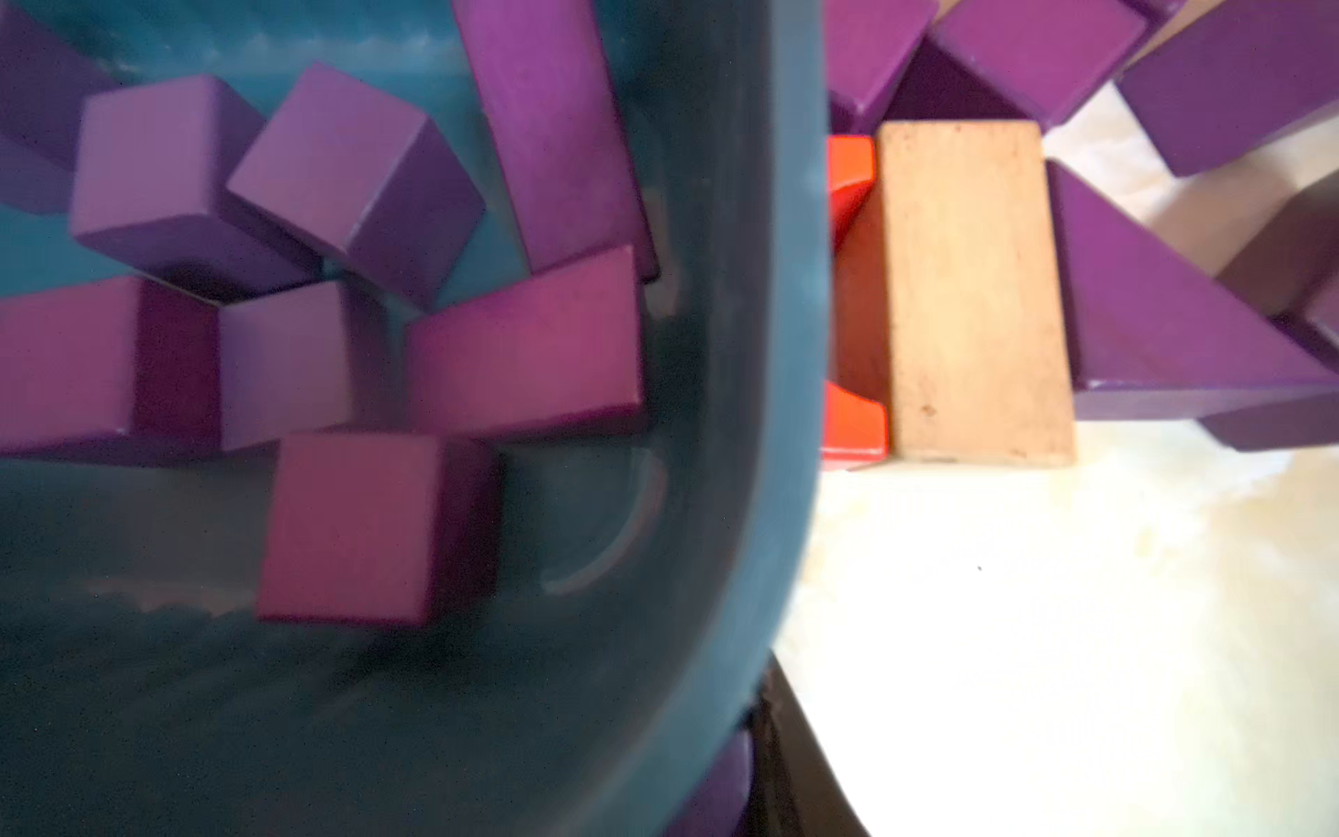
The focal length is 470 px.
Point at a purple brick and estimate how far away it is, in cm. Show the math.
Pixel: (532, 44)
Opposite edges: (497, 153), (621, 121)
Apparent size = √((621 − 497)² + (153 − 121)²) = 128 px
Real size ≈ 2.8 cm
Depth = focal length × real size ÷ apparent size = 470 × 2.8 ÷ 128 = 10.3 cm
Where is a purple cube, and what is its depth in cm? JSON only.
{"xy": [109, 350], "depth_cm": 8.5}
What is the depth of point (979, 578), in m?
0.098
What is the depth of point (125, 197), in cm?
9.1
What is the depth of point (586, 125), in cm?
10.0
